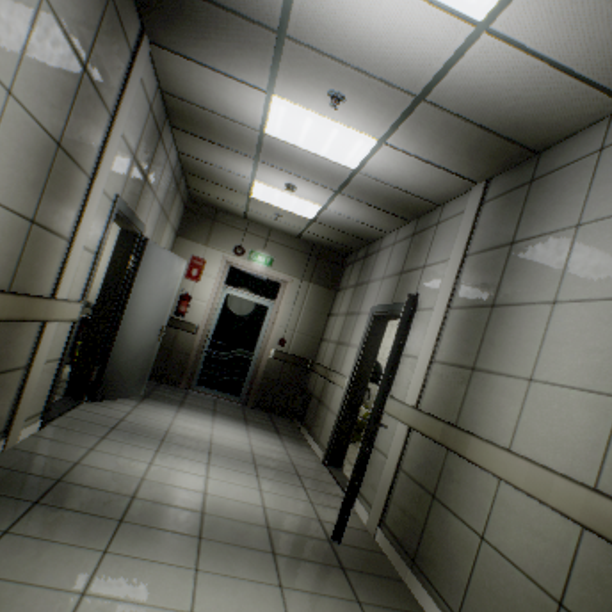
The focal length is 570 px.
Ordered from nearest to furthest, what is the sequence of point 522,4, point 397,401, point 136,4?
point 522,4
point 136,4
point 397,401

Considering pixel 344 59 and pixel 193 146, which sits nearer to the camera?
pixel 344 59

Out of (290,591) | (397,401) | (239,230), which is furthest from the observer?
(239,230)

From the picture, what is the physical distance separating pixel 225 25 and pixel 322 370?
613 cm

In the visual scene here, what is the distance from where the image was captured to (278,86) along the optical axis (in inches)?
185

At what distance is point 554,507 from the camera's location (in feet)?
8.36

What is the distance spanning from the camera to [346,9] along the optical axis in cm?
337

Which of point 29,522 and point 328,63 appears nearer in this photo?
point 29,522

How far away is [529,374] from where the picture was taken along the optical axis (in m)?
3.26

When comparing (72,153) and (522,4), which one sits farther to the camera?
(72,153)

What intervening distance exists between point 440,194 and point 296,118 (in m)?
1.63

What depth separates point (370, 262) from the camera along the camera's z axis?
8.72m

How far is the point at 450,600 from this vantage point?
3.25 meters

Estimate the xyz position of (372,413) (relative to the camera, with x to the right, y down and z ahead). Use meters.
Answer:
(0.54, 0.85, 4.37)

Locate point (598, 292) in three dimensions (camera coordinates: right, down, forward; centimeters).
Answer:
(156, -7, 286)

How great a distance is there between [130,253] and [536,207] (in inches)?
188

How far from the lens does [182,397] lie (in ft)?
31.3

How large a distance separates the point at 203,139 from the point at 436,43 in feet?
13.1

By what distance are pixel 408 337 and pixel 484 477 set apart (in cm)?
251

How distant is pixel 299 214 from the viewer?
29.1 feet

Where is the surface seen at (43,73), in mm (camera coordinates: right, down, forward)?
(-1300, -1163, 3208)

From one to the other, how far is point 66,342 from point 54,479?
152cm

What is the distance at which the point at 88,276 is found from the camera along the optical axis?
5361 millimetres
